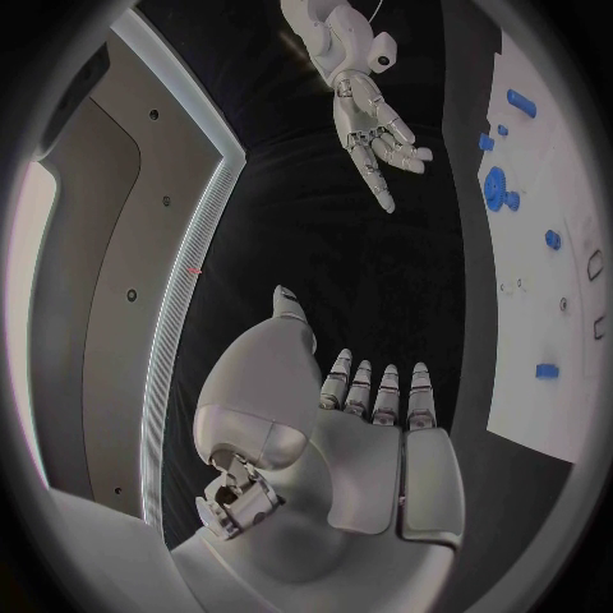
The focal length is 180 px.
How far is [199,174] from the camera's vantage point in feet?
3.631

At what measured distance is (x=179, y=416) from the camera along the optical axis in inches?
37.24

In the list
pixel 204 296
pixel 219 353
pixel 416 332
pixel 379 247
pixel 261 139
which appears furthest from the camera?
pixel 261 139

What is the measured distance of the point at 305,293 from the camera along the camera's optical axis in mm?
762

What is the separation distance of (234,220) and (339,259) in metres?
0.895

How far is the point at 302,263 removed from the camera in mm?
811

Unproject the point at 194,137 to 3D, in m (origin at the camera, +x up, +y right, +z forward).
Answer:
(1.130, -0.952, 0.979)

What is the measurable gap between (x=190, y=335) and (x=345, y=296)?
1.085 meters

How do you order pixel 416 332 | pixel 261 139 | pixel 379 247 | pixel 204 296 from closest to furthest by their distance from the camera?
pixel 416 332, pixel 379 247, pixel 204 296, pixel 261 139

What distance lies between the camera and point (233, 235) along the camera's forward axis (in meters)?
1.121

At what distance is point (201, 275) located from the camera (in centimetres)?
118.3

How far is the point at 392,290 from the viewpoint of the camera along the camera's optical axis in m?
0.610

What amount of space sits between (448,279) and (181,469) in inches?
70.89

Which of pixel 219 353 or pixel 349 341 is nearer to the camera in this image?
pixel 349 341

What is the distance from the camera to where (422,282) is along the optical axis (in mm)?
569

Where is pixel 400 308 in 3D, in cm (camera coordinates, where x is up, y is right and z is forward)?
(-0.3, 33.3, 58.4)

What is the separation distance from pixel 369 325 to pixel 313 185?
2.354ft

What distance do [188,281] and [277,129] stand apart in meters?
1.258

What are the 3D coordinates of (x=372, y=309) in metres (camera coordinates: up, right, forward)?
(-0.007, 0.236, 0.627)

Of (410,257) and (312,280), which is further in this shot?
(312,280)

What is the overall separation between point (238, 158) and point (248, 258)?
102.7 centimetres

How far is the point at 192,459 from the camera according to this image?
815mm

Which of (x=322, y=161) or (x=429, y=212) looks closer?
(x=429, y=212)
